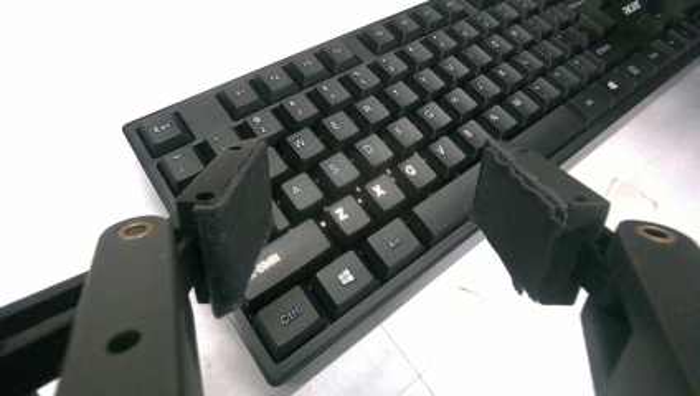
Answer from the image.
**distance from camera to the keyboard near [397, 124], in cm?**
16.7 centimetres

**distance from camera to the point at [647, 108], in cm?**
22.2 centimetres

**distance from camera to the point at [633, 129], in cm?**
21.1 centimetres

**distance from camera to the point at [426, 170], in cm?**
15.7 centimetres

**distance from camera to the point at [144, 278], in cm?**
6.0 centimetres

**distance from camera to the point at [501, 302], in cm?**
15.1 centimetres

